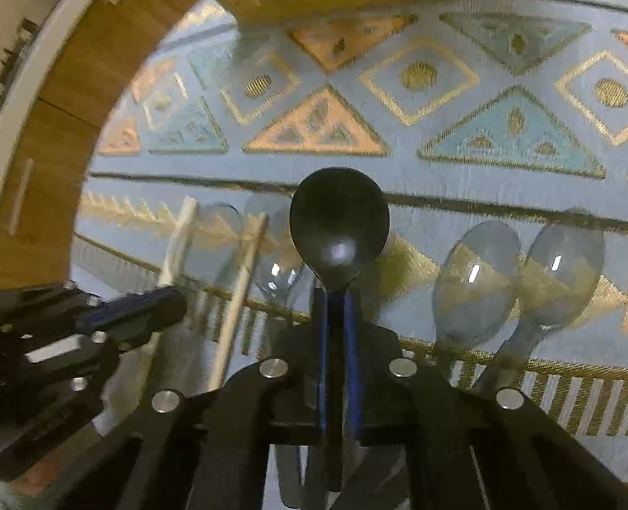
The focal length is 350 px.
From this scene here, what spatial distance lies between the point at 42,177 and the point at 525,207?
71.5cm

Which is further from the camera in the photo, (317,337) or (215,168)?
(215,168)

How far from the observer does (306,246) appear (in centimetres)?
12.9

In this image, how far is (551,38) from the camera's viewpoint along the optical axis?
120 mm

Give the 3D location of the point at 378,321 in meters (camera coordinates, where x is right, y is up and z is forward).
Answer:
(0.028, -0.030, 0.148)

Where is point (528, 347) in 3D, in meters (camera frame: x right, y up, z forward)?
(0.085, -0.040, 0.117)

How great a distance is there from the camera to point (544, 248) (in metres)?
0.119

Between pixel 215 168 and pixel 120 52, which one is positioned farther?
pixel 120 52

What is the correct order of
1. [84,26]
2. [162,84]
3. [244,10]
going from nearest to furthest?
1. [244,10]
2. [162,84]
3. [84,26]

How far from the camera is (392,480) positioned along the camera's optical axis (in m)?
0.133

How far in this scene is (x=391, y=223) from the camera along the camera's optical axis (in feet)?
0.495

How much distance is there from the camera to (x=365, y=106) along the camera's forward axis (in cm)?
16.4

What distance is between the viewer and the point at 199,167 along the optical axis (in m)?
0.213

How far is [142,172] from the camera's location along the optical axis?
24.6 cm

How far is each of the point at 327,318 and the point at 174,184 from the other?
6.74 inches

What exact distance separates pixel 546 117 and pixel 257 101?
16.5 cm

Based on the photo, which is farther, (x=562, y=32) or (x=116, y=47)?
(x=116, y=47)

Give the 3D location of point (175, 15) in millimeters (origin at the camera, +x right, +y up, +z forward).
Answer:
(-326, 524, 594)

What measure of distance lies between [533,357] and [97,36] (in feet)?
2.543

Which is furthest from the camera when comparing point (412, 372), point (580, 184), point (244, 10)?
point (244, 10)

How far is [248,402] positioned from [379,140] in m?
0.132

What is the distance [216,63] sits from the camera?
226 millimetres

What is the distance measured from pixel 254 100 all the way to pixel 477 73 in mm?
134
